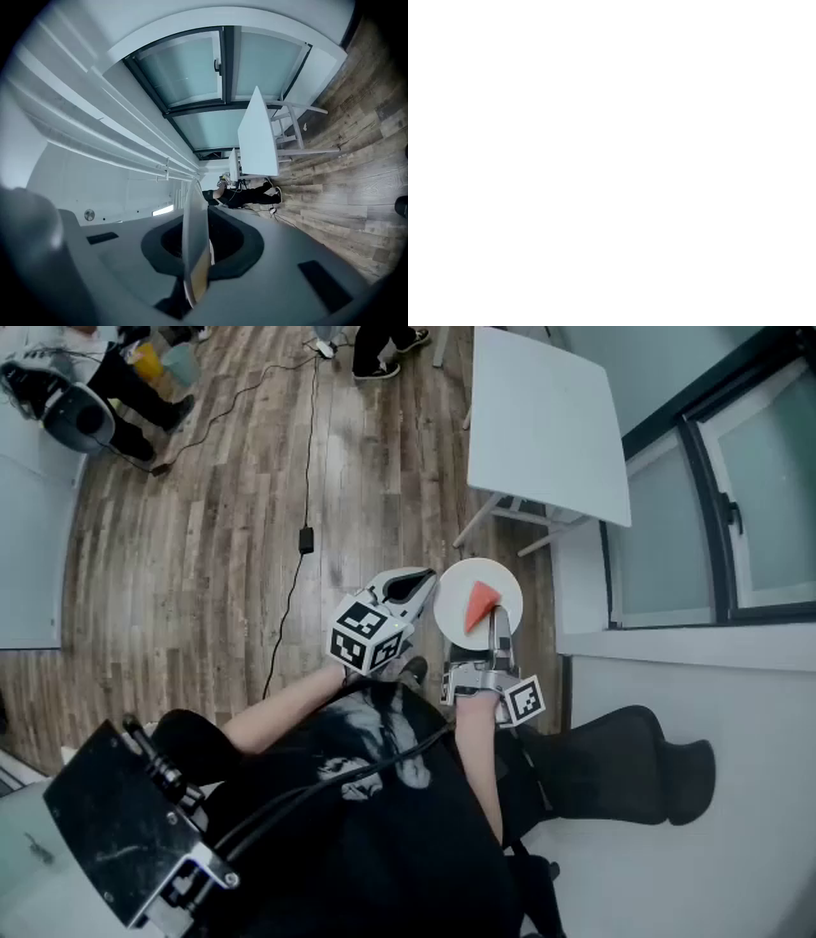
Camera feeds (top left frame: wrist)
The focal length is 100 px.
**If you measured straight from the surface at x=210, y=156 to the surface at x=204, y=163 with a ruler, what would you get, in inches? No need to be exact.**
14 in

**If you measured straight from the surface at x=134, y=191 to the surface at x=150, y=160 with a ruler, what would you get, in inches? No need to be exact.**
62 in

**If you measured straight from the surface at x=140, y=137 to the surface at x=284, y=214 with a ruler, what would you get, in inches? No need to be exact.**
94 in

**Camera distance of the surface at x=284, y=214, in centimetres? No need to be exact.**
116 cm

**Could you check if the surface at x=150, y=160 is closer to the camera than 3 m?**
Yes

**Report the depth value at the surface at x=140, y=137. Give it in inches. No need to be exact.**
42 in

